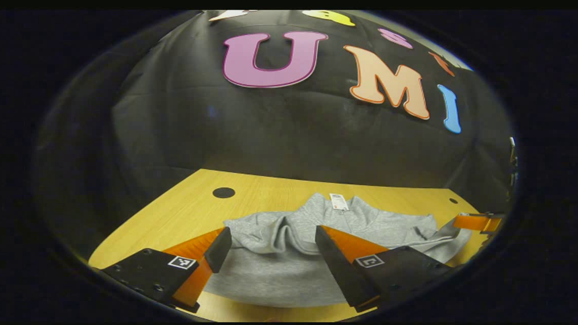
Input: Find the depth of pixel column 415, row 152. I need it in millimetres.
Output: Roughly 460 millimetres from the viewpoint.
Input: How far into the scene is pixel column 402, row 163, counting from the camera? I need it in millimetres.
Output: Roughly 485 millimetres.
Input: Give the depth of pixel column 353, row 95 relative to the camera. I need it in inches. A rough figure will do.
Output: 18 inches, roughly.
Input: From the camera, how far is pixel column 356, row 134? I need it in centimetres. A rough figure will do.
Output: About 49 centimetres from the camera.
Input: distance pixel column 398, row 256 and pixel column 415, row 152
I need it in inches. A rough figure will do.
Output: It comes to 22 inches.
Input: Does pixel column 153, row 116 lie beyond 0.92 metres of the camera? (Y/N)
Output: N
